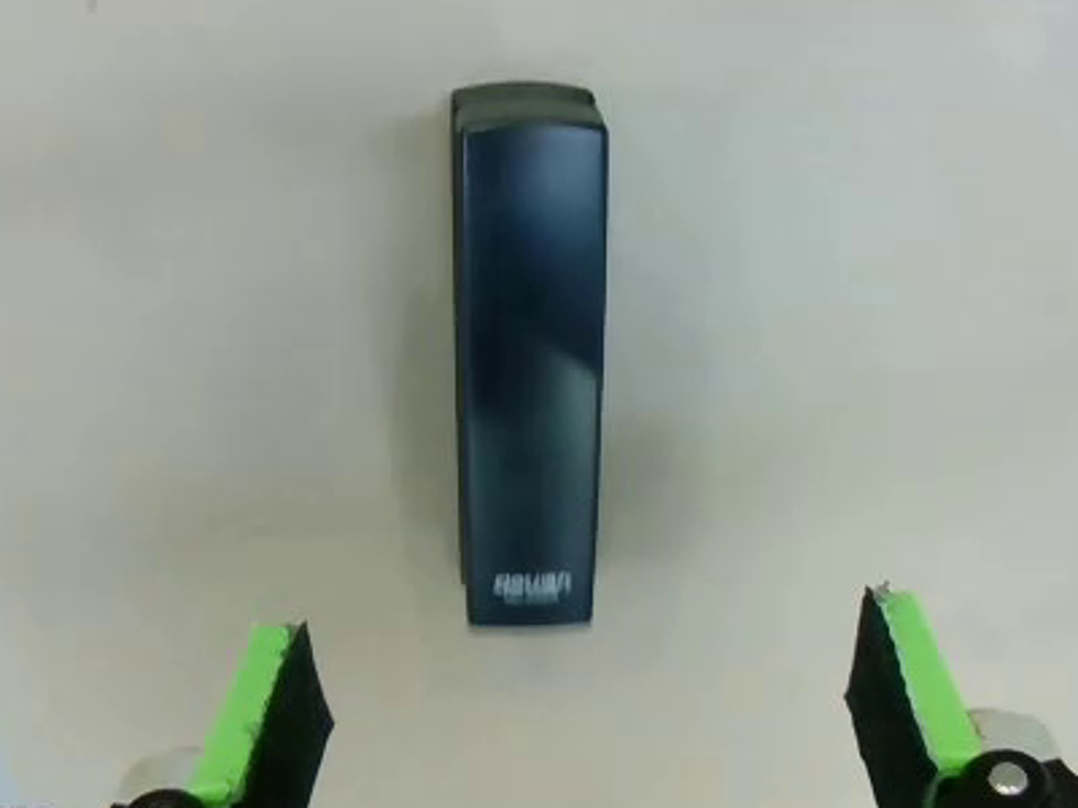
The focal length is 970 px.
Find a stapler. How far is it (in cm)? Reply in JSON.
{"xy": [529, 356], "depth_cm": 18.3}
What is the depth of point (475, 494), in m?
0.194
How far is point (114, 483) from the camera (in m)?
0.234
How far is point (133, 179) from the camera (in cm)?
21.9
